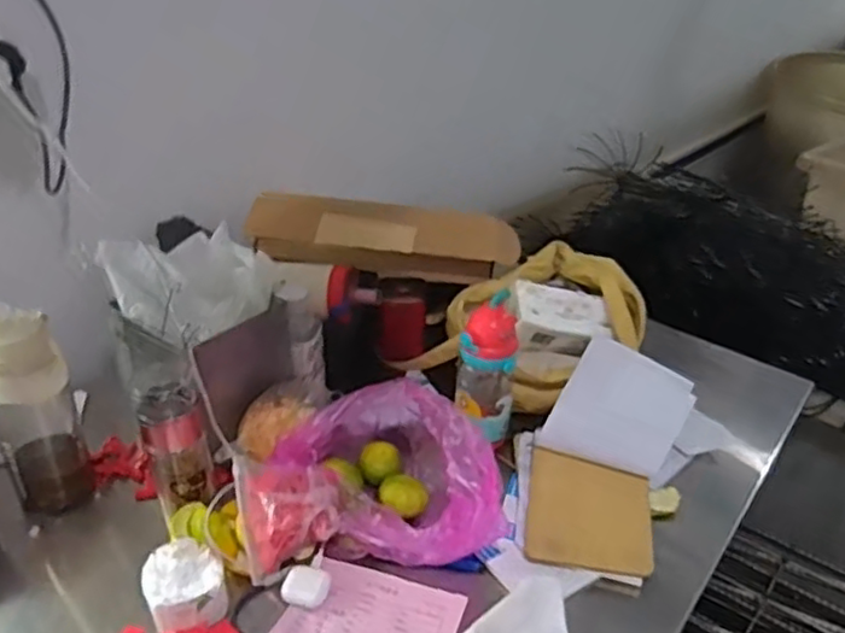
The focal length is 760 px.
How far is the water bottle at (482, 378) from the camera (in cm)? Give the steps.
Edge pixels: (506, 289), (491, 444)
Physical size ≈ 19.9 cm
Apparent size = √((506 − 491)² + (444 − 289)²) = 156 px
Depth = focal length × physical size ÷ apparent size = 760 × 19.9 ÷ 156 = 96.9 cm
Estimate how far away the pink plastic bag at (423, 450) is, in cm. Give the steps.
Edge pixels: (339, 398), (460, 559)
Physical size ≈ 23.1 cm
Apparent size = √((460 − 339)² + (559 − 398)²) = 201 px
Depth = focal length × physical size ÷ apparent size = 760 × 23.1 ÷ 201 = 87.3 cm
